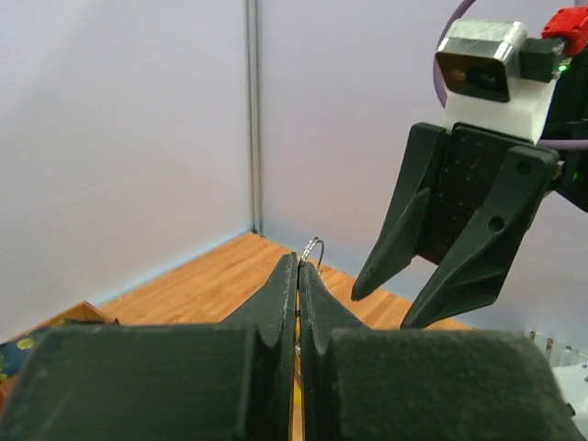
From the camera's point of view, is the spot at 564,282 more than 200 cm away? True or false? False
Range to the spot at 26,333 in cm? 58.5 cm
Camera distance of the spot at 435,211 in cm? 25.0 cm
